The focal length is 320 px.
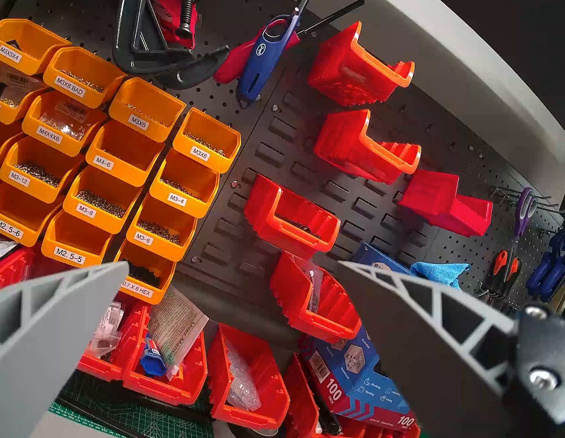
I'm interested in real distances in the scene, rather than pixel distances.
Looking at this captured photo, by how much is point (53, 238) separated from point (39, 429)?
259mm

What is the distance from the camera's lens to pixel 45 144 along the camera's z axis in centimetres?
40.6

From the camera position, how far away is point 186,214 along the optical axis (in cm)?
50.8

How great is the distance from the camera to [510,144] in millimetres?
894

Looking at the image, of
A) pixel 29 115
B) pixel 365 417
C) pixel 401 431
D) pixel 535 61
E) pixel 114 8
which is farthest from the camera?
pixel 535 61

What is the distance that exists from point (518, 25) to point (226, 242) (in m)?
0.684

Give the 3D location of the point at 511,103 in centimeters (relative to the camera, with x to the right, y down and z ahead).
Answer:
(65.5, -31.1, 86.8)

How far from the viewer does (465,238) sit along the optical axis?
2.450 ft

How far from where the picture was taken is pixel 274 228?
16.74 inches

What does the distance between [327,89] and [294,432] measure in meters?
0.621

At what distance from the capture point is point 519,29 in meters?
0.544

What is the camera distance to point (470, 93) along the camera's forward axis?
0.814m

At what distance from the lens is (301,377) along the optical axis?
0.574m

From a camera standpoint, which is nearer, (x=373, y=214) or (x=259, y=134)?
(x=259, y=134)

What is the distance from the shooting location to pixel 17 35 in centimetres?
36.8

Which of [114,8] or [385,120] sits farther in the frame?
[385,120]

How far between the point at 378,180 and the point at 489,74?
2.033 ft

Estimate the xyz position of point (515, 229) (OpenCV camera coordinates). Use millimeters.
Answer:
(495, 30, 680)

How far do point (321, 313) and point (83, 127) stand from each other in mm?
485

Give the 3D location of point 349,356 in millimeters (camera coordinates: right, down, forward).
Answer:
(107, 216, 524)

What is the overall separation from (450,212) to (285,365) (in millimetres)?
407

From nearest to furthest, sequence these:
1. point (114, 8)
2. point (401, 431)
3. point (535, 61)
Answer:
point (114, 8) → point (401, 431) → point (535, 61)

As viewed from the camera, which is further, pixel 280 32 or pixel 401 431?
pixel 401 431
